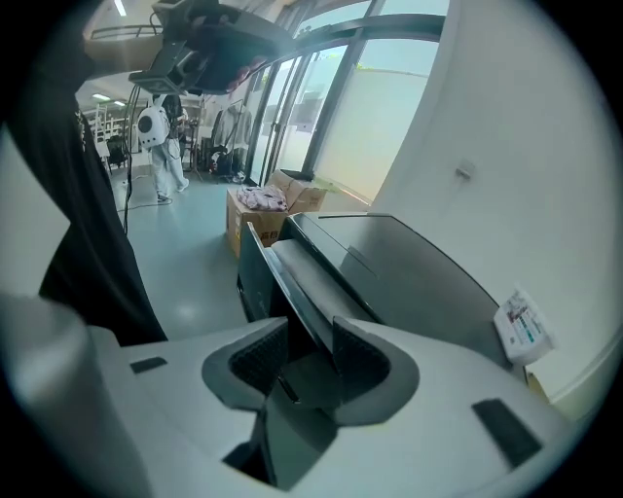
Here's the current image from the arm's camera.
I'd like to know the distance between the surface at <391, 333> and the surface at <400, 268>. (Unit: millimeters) around 139 mm
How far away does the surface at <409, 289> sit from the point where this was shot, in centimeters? around 15 cm
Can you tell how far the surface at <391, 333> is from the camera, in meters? around 0.07 m
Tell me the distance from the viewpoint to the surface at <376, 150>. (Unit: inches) around 40 in
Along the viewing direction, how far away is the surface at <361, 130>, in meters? around 1.05 m
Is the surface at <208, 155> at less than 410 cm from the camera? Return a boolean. true
